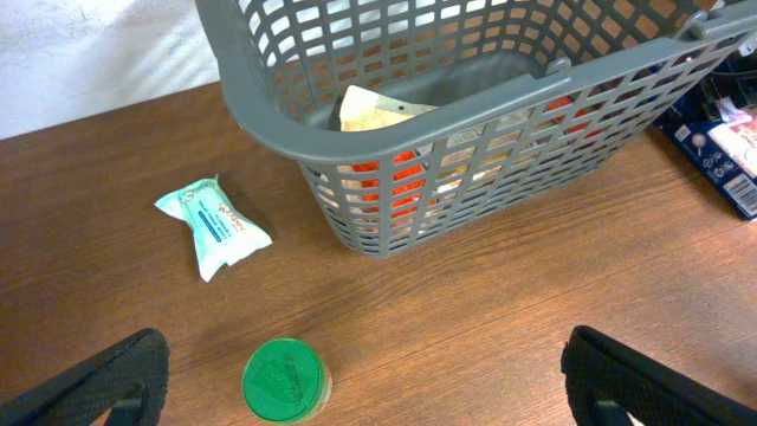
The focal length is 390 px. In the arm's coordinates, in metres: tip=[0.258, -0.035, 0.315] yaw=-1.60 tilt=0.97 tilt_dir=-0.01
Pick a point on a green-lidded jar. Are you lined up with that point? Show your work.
Green-lidded jar: at (285, 376)
Where the gripper would land if lowered straight down: (385, 409)
Offset right in the picture: about -0.082 m
Offset up in the picture: about 0.021 m
Picture right, in the arm's axes = (cos(yaw), sin(yaw)) = (cos(-1.60), sin(-1.60)) = (-0.029, -1.000)
Picture up, in the arm's axes = (-sin(yaw), cos(yaw)) = (1.000, -0.029)
Move = offset right * picture right + offset up * picture up = -0.082 * (-0.029, -1.000) + 0.021 * (1.000, -0.029) = (0.023, 0.081) m
Target = tip + move = (0.258, -0.035) + (0.023, 0.081) = (0.281, 0.046) m
Length of the move = sqrt(0.023^2 + 0.081^2) = 0.084 m
Lined up (within 0.02 m)? 0.084 >= 0.02, so no
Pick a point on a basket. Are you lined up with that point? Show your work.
Basket: at (479, 157)
Where the gripper would land if lowered straight down: (385, 409)
Offset right in the picture: about 0.070 m
Offset up in the picture: about 0.153 m
Picture right, in the arm's axes = (cos(yaw), sin(yaw)) = (cos(-1.60), sin(-1.60)) = (-0.029, -1.000)
Picture up, in the arm's axes = (-sin(yaw), cos(yaw)) = (1.000, -0.029)
Move = offset right * picture right + offset up * picture up = 0.070 * (-0.029, -1.000) + 0.153 * (1.000, -0.029) = (0.151, -0.074) m
Target = tip + move = (0.258, -0.035) + (0.151, -0.074) = (0.409, -0.109) m
Length of the move = sqrt(0.151^2 + (-0.074)^2) = 0.168 m
Lined up (within 0.02 m)? 0.168 >= 0.02, so no
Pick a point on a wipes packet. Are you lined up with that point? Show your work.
Wipes packet: at (230, 237)
Where the gripper would land if lowered straight down: (385, 409)
Offset right in the picture: about -0.178 m
Offset up in the picture: about 0.174 m
Picture right, in the arm's axes = (cos(yaw), sin(yaw)) = (cos(-1.60), sin(-1.60)) = (-0.029, -1.000)
Picture up, in the arm's axes = (-sin(yaw), cos(yaw)) = (1.000, -0.029)
Move = offset right * picture right + offset up * picture up = -0.178 * (-0.029, -1.000) + 0.174 * (1.000, -0.029) = (0.179, 0.173) m
Target = tip + move = (0.258, -0.035) + (0.179, 0.173) = (0.437, 0.138) m
Length of the move = sqrt(0.179^2 + 0.173^2) = 0.249 m
Lined up (within 0.02 m)? 0.249 >= 0.02, so no
